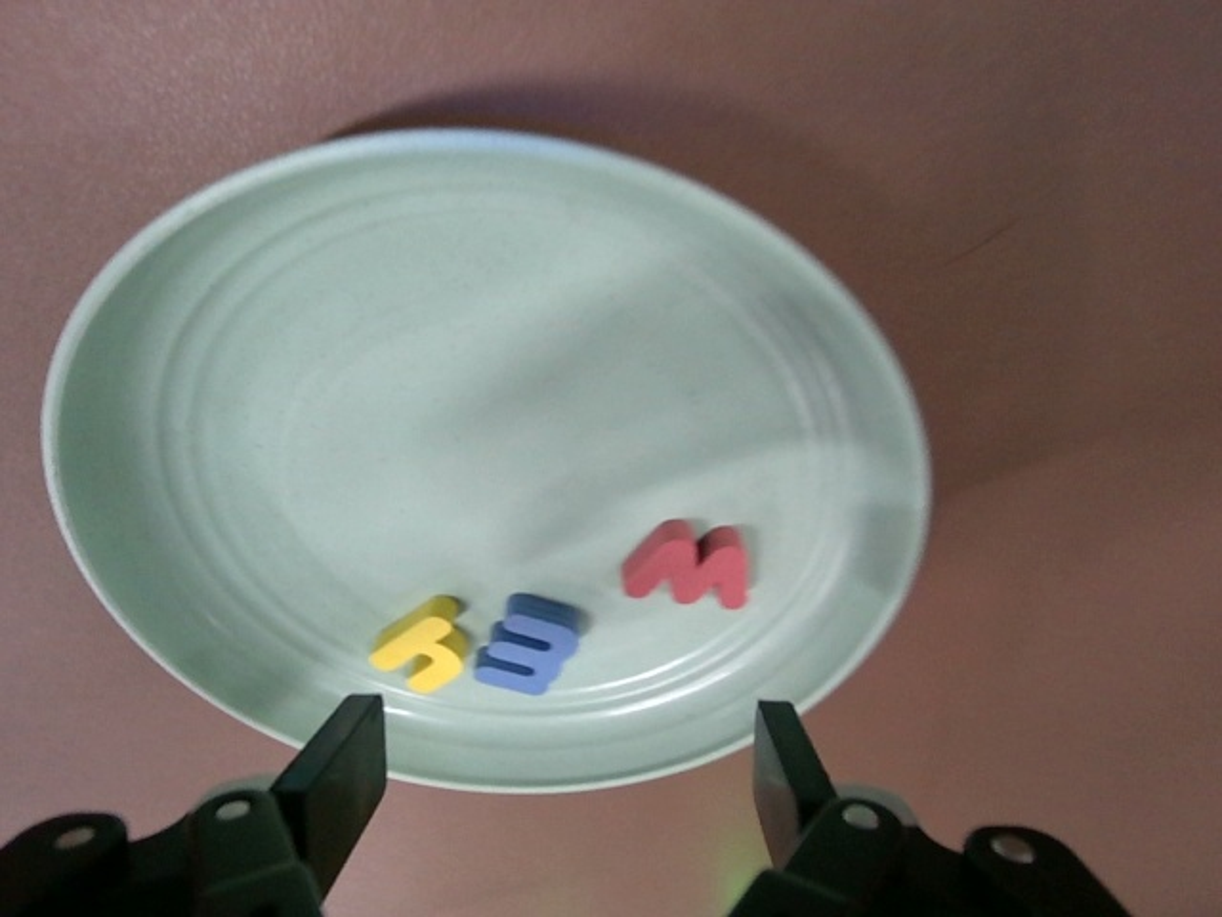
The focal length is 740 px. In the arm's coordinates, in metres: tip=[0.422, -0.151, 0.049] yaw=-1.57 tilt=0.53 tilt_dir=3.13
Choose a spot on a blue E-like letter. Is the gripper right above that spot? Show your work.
Blue E-like letter: pixel (529, 644)
Going straight down, the gripper lands at: (579, 574)
Offset right in the image: about -0.016 m
Offset up in the image: about -0.022 m
Image right, in the arm's axes = (cos(yaw), sin(yaw)) = (cos(-1.57), sin(-1.57)) = (0.001, -1.000)
Image up, in the arm's axes = (-sin(yaw), cos(yaw)) = (1.000, 0.001)
Move = offset right * image right + offset up * image up = -0.016 * (0.001, -1.000) + (-0.022) * (1.000, 0.001) = (-0.022, 0.016) m
Target = tip + move = (0.422, -0.151) + (-0.022, 0.016) = (0.400, -0.135) m
Distance to move = sqrt((-0.022)^2 + 0.016^2) = 0.027 m
Lined up (within 0.02 m)? 0.027 >= 0.02, so no
